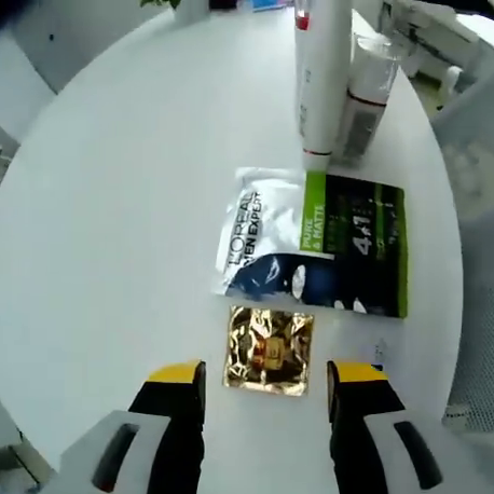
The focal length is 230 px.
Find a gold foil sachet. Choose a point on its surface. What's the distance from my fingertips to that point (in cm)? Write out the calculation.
Where the fingertips would meet: at (255, 354), depth ≈ 12.4 cm
Gold foil sachet: at (270, 342), depth ≈ 16.3 cm
Ahead = object depth − fingertip depth = 16.3 − 12.4 = 3.9 cm
Right of the fingertips ≈ 1.0 cm
Down from the fingertips ≈ 0.6 cm
Distance = √(ahead² + right² + down²) = √(3.9² + 1.0² + 0.6²) = 4.1 cm
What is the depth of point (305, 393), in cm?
15.1
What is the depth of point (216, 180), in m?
0.200
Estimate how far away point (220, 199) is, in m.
0.195
